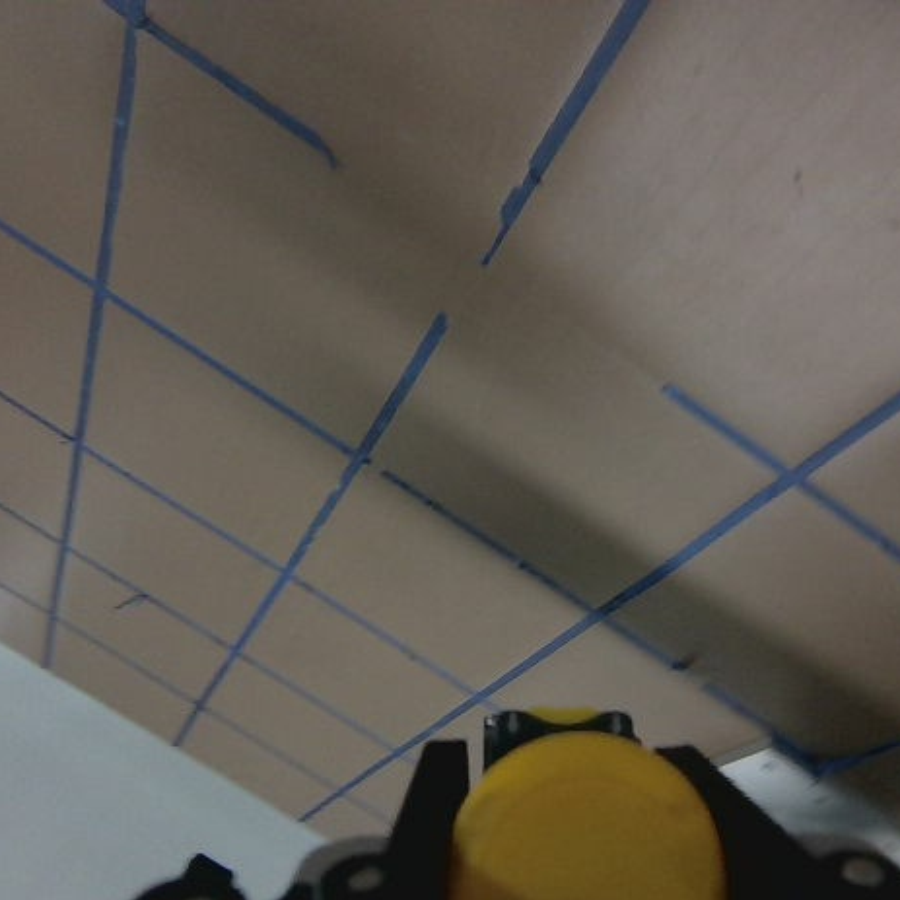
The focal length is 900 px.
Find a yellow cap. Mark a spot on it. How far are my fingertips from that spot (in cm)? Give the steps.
Where the fingertips would meet: at (562, 792), depth ~ 16.0 cm
Yellow cap: at (584, 834), depth ~ 12.8 cm
Forward = object depth - fingertip depth = 12.8 - 16.0 = -3.2 cm
Right of the fingertips ~ 0.1 cm
Down from the fingertips ~ -0.5 cm
Distance = sqrt(forward**2 + right**2 + down**2) = sqrt((-3.2)**2 + 0.1**2 + (-0.5)**2) = 3.2 cm
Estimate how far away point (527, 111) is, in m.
0.469
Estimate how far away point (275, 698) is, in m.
1.172
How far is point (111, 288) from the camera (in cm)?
70.0
